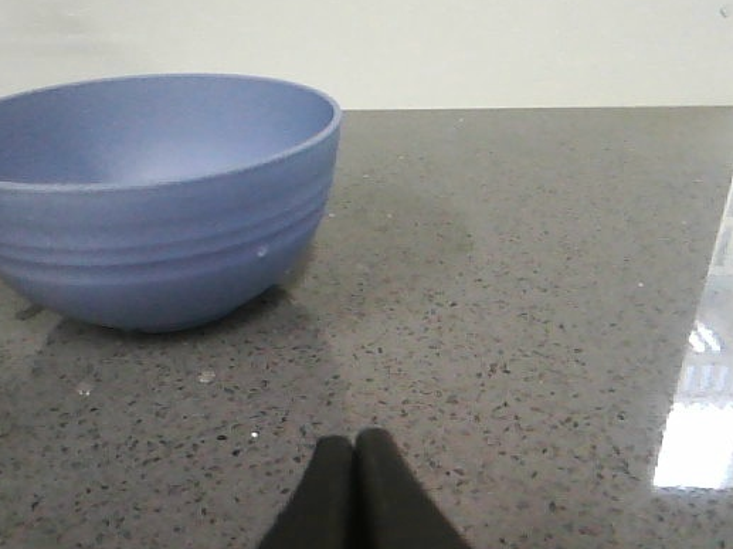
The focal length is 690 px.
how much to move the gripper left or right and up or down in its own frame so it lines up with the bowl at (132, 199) Left: 0.064 metres, then up: 0.027 metres.
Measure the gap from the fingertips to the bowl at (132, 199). About 0.120 metres.
